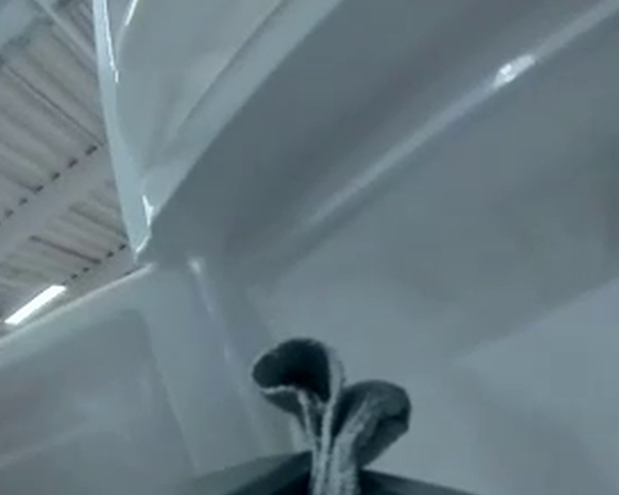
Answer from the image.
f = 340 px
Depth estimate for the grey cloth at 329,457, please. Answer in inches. 3.5in from the camera.
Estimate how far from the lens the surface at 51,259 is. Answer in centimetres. 366.9cm or so.
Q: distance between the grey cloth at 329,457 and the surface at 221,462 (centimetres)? The distance is about 10.0cm.
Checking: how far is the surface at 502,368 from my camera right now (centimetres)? Approximately 22.9cm.
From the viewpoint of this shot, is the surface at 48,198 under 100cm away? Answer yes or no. no
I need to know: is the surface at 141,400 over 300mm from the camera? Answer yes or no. no
